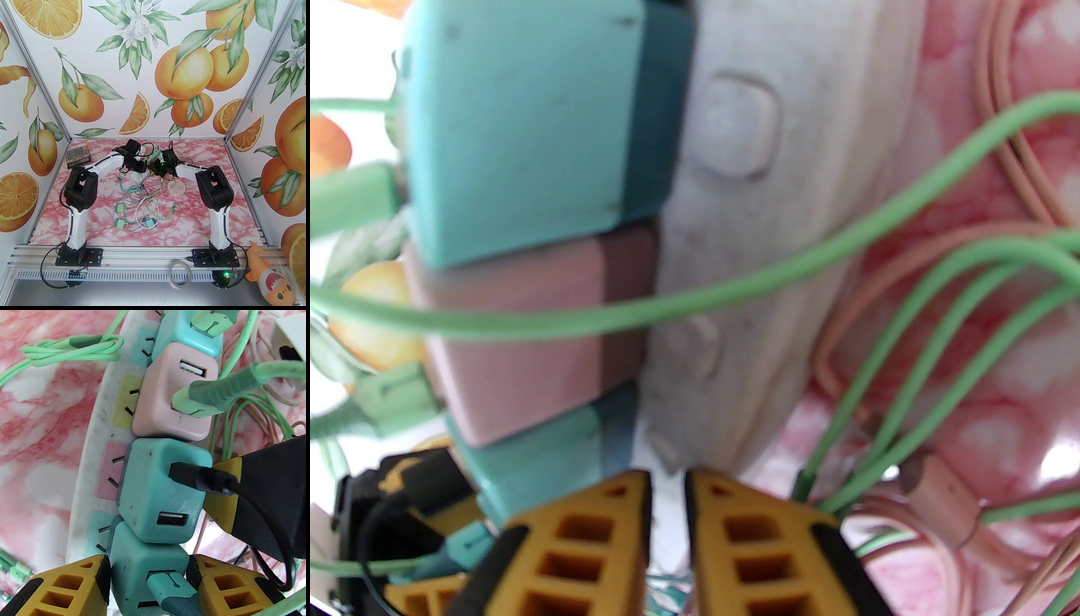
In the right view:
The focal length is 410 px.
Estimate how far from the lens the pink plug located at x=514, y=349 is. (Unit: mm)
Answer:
approximately 62 millimetres
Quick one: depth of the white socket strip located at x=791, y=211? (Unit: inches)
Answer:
approximately 2.0 inches
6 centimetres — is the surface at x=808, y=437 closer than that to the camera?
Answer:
no
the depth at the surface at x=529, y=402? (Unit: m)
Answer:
approximately 0.071 metres
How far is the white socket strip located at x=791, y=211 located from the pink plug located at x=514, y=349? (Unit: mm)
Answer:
approximately 47 millimetres
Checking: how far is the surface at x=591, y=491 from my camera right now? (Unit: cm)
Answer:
approximately 7.5 centimetres
